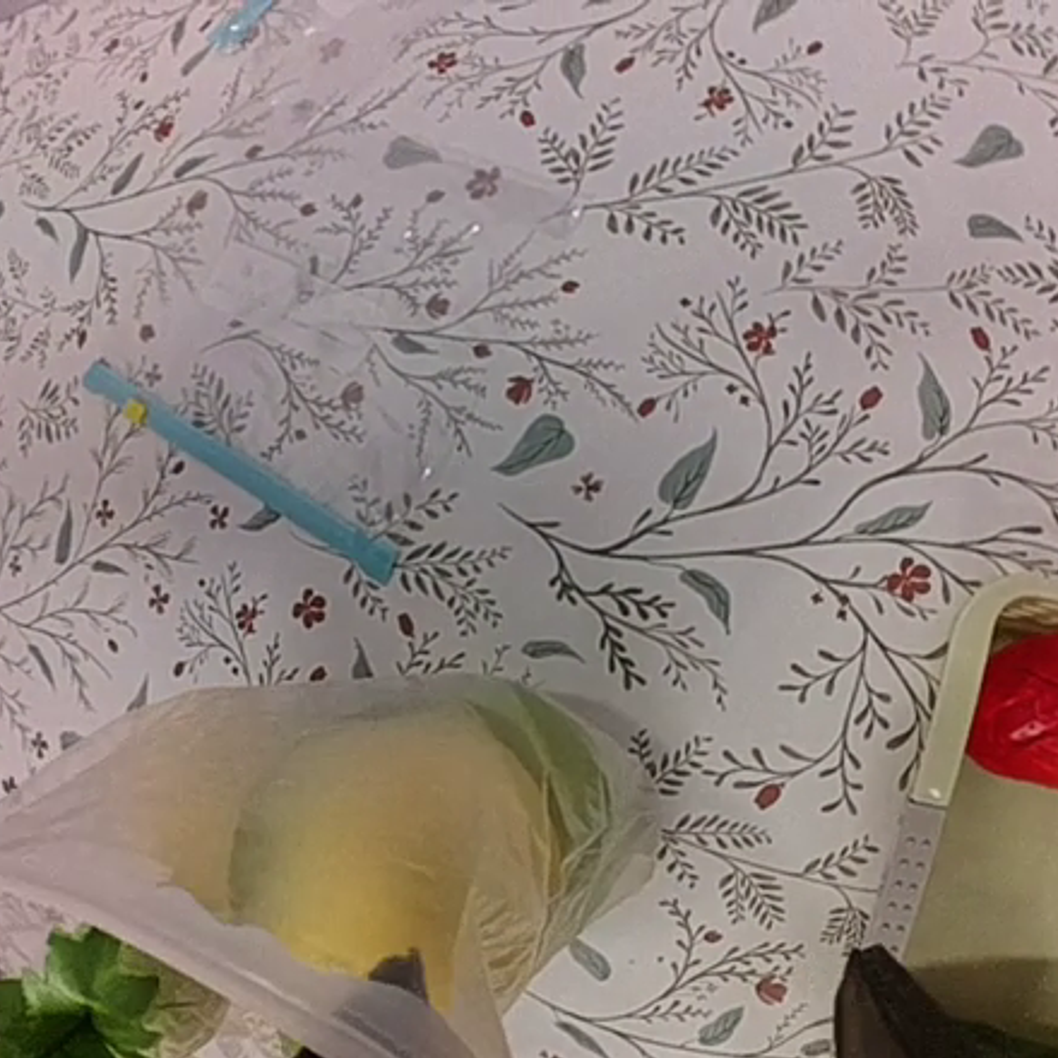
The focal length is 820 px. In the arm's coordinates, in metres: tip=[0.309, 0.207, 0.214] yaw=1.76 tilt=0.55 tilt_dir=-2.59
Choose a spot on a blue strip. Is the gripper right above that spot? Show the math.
Blue strip: at (373, 554)
Going straight down, the gripper lands at: (748, 751)
Offset right in the image: about -0.151 m
Offset up in the image: about 0.080 m
Image right, in the arm's axes = (cos(yaw), sin(yaw)) = (cos(1.76), sin(1.76)) = (-0.188, 0.982)
Image up, in the arm's axes = (-sin(yaw), cos(yaw)) = (-0.982, -0.188)
Move = offset right * image right + offset up * image up = -0.151 * (-0.188, 0.982) + 0.080 * (-0.982, -0.188) = (-0.050, -0.163) m
Goal = tip + move = (0.309, 0.207) + (-0.050, -0.163) = (0.259, 0.044) m
Length of the move = sqrt((-0.050)^2 + (-0.163)^2) = 0.170 m
Lined up (within 0.02 m)? 0.170 >= 0.02, so no
